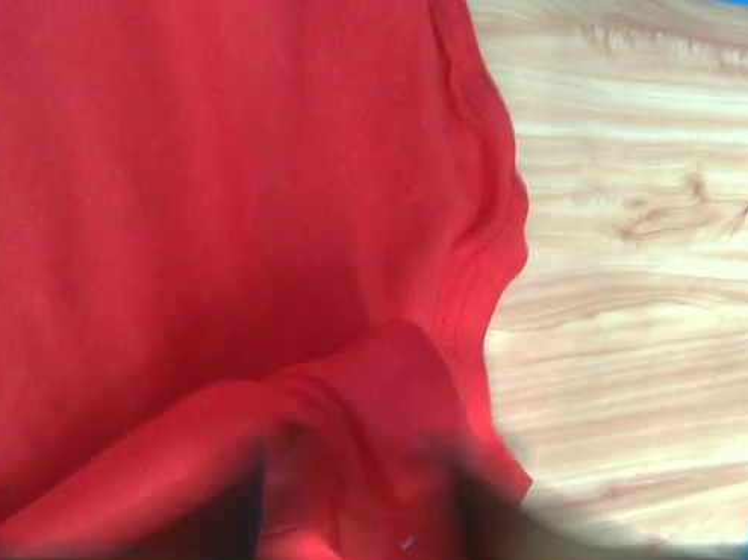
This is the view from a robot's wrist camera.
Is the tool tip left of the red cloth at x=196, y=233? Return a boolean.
false
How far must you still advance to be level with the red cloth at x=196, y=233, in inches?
3.8 in
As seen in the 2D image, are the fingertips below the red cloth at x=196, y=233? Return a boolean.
true
